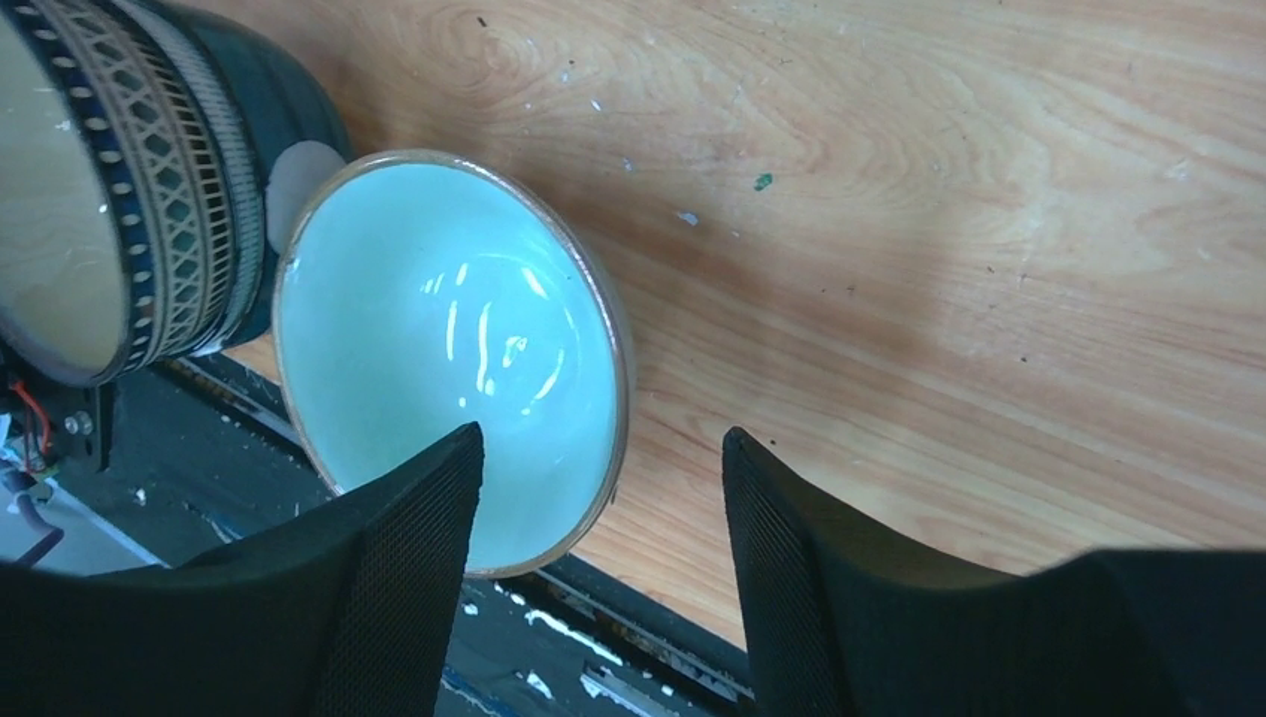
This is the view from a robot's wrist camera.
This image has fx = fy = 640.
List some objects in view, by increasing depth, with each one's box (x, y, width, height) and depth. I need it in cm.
- dark teal patterned bowl: [0, 0, 351, 385]; 15.7 cm
- light blue bowl: [273, 151, 360, 426]; 20.4 cm

